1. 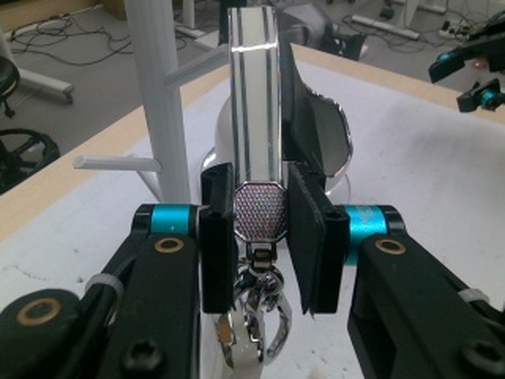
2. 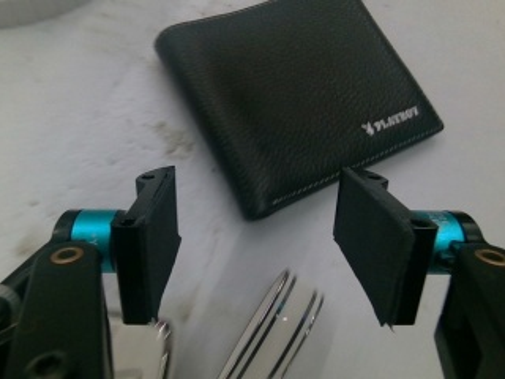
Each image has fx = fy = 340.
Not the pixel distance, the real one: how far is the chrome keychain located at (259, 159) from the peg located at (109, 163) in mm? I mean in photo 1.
94mm
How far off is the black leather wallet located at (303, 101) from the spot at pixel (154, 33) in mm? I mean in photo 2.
87mm
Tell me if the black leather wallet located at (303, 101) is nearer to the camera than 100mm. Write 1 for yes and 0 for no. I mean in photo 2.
0
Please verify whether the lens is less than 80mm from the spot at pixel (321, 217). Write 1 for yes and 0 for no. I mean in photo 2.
0
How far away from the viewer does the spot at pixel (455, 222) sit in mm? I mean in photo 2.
84mm
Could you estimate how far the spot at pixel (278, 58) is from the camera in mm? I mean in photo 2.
159mm
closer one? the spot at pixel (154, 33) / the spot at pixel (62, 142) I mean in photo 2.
The spot at pixel (62, 142)
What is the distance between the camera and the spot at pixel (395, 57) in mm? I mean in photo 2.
170mm
